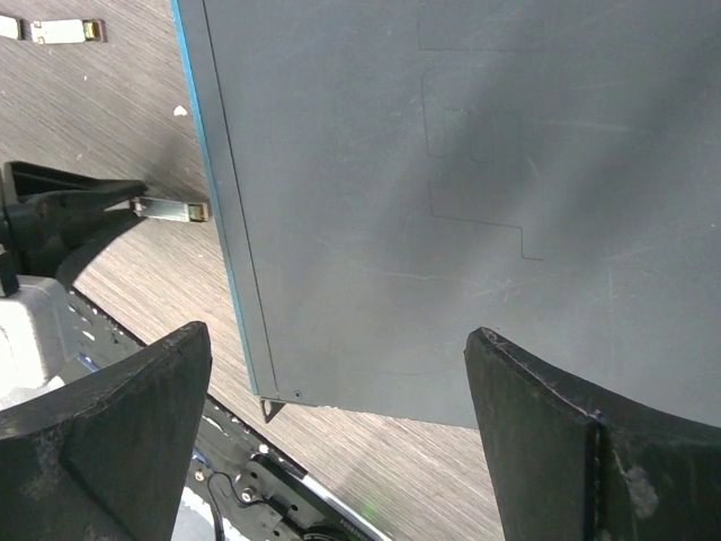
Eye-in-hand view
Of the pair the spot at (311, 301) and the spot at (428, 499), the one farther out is the spot at (428, 499).
